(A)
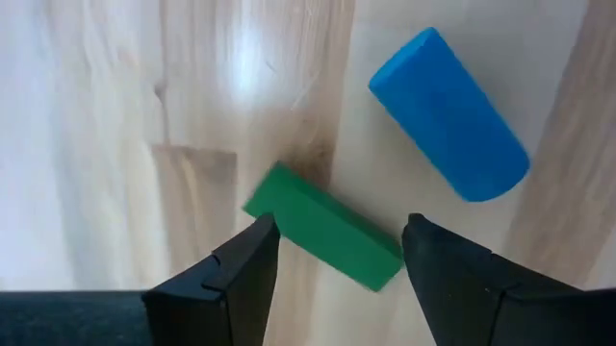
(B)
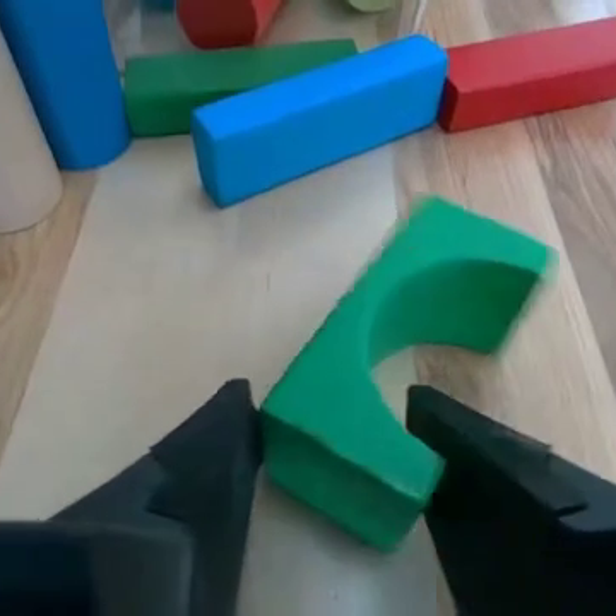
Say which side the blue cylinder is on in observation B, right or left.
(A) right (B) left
B
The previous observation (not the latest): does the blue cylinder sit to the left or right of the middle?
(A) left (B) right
B
